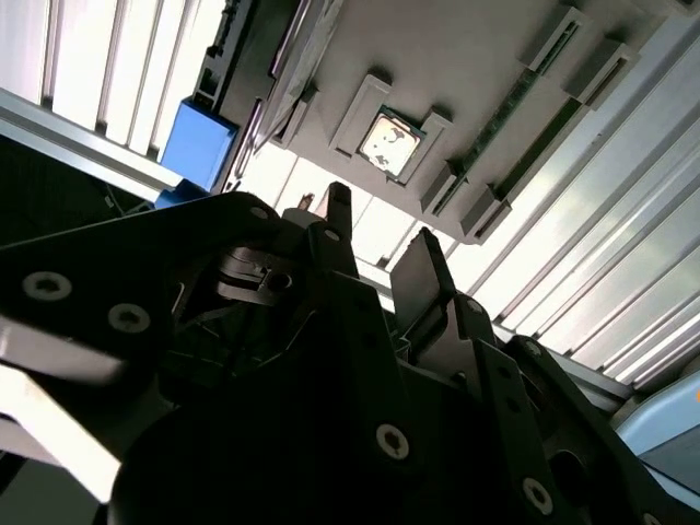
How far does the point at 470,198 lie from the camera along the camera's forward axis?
31.5cm

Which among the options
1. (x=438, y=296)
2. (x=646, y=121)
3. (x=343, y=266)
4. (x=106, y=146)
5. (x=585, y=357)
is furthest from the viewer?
(x=585, y=357)

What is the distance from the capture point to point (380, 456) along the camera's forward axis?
6.1cm

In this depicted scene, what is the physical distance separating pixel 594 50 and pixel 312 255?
0.823 feet

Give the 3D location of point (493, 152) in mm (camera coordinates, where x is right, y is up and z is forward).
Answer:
(100, 74, 298)

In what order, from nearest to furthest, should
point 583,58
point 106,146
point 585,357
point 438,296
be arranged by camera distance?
point 438,296
point 583,58
point 106,146
point 585,357

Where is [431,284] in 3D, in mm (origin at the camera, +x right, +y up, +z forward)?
(25, -8, 133)

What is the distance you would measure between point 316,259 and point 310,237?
0.036ft

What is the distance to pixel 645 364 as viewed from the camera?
0.398m

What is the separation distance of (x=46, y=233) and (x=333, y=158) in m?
1.391

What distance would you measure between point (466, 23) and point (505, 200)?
0.116m

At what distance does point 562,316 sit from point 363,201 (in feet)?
0.671

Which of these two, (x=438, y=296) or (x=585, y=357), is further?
(x=585, y=357)

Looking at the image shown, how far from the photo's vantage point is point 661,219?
322mm

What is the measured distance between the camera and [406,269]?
155 millimetres

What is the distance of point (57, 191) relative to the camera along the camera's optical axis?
1.268m

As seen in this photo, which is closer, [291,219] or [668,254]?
[291,219]

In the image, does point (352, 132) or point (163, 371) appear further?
point (352, 132)

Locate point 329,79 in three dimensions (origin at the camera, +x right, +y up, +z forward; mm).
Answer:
(-12, 117, 279)

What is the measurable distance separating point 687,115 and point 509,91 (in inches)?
4.80

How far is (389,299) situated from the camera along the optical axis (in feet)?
1.257

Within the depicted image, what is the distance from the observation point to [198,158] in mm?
155

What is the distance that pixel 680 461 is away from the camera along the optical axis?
420mm
